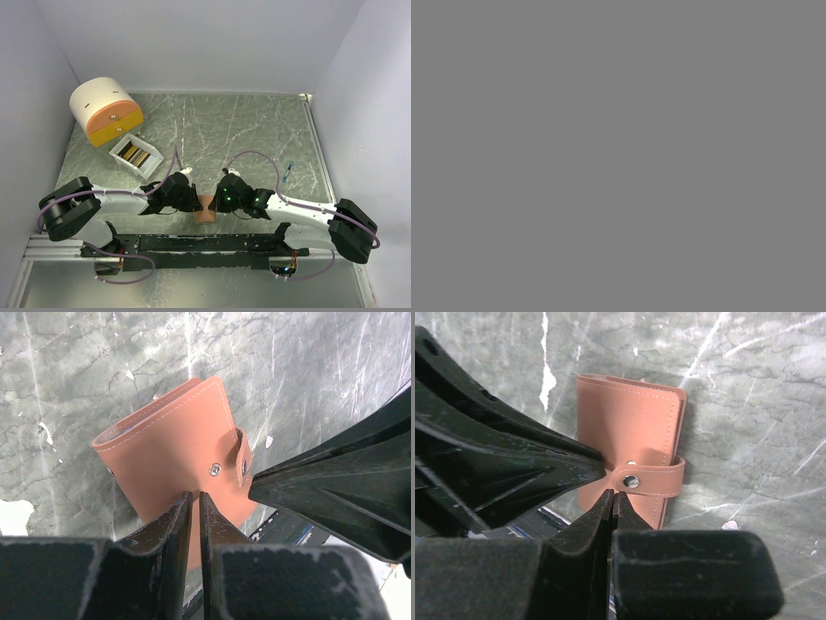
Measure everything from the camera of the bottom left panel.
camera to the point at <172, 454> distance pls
13 centimetres
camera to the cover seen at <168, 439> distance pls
13 centimetres
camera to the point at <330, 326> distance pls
22 centimetres
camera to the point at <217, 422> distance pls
14 centimetres
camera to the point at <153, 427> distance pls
12 centimetres
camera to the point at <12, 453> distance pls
11 centimetres
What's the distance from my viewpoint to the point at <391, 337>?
30 centimetres
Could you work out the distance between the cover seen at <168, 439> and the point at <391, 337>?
33 centimetres
